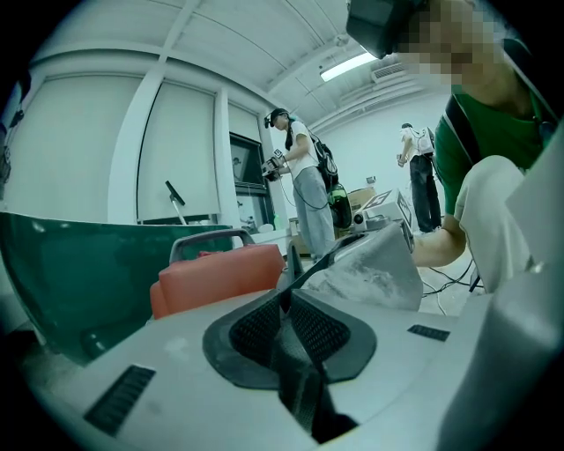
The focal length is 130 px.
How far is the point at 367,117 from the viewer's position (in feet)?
6.986

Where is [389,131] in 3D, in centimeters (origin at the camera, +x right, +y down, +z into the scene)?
(214.5, -188.9, 194.1)

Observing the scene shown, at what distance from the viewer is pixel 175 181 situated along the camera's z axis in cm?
104.3

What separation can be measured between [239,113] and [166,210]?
1900 millimetres

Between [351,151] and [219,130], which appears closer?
[219,130]

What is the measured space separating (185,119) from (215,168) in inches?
29.30

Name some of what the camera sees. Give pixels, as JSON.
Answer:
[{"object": "bag", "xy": [375, 268]}]

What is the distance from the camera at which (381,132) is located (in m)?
2.047

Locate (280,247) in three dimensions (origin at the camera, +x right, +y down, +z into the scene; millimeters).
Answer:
(-38, 287, 1717)

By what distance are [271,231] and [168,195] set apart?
1181 millimetres

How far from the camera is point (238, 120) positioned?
172.5cm

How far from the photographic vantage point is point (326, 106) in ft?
7.440

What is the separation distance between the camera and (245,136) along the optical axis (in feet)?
5.910

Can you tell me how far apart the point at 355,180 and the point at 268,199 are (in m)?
1.870

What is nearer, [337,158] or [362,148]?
[362,148]

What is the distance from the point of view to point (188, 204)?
1.118 metres

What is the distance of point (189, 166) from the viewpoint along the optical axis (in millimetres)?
1150

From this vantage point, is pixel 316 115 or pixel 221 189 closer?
pixel 221 189
